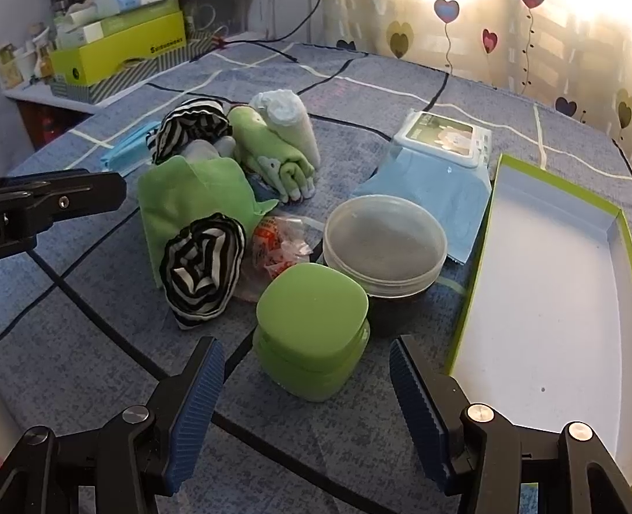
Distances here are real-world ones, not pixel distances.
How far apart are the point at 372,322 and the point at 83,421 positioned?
0.186 metres

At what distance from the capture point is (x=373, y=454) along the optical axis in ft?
0.545

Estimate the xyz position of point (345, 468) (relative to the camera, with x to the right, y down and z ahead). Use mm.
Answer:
(16, 109, 161)

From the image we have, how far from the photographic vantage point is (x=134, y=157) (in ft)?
1.078

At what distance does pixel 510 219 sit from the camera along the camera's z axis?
0.293 m

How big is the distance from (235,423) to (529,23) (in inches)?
29.83

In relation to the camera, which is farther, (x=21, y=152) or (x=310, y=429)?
(x=21, y=152)

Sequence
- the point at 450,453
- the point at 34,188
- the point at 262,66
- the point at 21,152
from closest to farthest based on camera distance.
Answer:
the point at 450,453 → the point at 34,188 → the point at 262,66 → the point at 21,152

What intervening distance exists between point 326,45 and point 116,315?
0.649 meters

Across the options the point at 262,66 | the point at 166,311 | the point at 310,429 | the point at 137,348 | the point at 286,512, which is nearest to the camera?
the point at 286,512

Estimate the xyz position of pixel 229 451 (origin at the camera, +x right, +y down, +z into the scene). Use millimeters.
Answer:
(-45, 103, 166)

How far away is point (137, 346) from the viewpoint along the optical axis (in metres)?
0.205

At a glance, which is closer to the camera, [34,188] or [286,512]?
[34,188]

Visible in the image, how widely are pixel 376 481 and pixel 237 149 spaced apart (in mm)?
267

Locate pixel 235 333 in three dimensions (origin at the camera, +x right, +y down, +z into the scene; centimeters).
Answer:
(-4.9, 4.7, 21.5)

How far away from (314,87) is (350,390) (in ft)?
1.401

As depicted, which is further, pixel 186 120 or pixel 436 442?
pixel 186 120

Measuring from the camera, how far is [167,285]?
214mm

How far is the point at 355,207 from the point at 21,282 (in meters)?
0.281

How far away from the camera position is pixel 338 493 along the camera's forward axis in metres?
0.152

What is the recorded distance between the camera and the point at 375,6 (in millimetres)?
565

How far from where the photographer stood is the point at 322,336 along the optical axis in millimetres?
153

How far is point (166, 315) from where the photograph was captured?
0.221 metres
